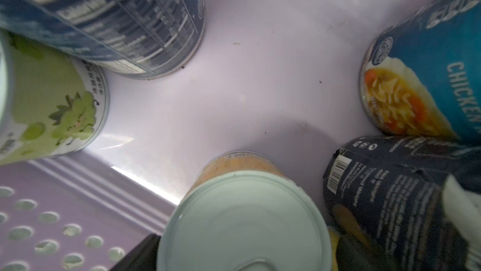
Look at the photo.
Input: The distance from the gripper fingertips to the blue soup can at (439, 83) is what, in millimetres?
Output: Around 108 millimetres.
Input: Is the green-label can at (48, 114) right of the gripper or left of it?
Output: Left.
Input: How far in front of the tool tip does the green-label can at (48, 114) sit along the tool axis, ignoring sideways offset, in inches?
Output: Around 0.9 inches.
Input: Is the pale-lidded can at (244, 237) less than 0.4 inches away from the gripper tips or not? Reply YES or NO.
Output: NO.
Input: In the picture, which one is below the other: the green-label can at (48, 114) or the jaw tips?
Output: The jaw tips.
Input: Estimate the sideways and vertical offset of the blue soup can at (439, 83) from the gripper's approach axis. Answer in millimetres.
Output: 81 millimetres right; 68 millimetres up.
